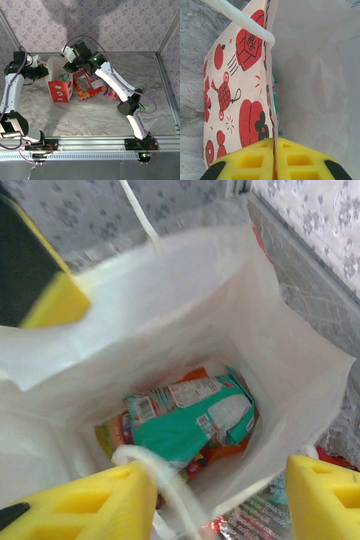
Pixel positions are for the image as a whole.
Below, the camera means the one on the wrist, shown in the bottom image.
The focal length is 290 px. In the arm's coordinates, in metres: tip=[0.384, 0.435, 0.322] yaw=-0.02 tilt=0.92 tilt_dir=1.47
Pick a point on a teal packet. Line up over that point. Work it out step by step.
Teal packet: at (190, 420)
Where the gripper would land: (195, 500)
Offset right in the picture ≈ -0.009 m
Offset up in the picture ≈ 0.080 m
Picture right, in the arm's axes = (cos(yaw), sin(yaw)) = (cos(-0.02), sin(-0.02)) = (1.000, -0.020)
Picture up, in the arm's axes = (-sin(yaw), cos(yaw)) = (0.020, 1.000)
Move = offset right × picture right + offset up × picture up = -0.009 × (1.000, -0.020) + 0.080 × (0.020, 1.000) = (-0.007, 0.080) m
New position = tip + move = (0.384, 0.435) + (-0.007, 0.080) = (0.377, 0.515) m
Length of the move = √((-0.007)² + 0.080²) = 0.080 m
Lined up to begin with (within 0.02 m)? 0.080 ≥ 0.02, so no
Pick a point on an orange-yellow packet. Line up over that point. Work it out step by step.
Orange-yellow packet: at (109, 435)
Where the gripper would land: (195, 500)
Offset right in the picture ≈ -0.108 m
Offset up in the picture ≈ 0.073 m
Picture right, in the arm's axes = (cos(yaw), sin(yaw)) = (cos(-0.02), sin(-0.02)) = (1.000, -0.020)
Picture up, in the arm's axes = (-sin(yaw), cos(yaw)) = (0.020, 1.000)
Move = offset right × picture right + offset up × picture up = -0.108 × (1.000, -0.020) + 0.073 × (0.020, 1.000) = (-0.107, 0.075) m
New position = tip + move = (0.384, 0.435) + (-0.107, 0.075) = (0.277, 0.510) m
Length of the move = √((-0.107)² + 0.075²) = 0.131 m
Lined up to begin with (within 0.02 m)? 0.131 ≥ 0.02, so no
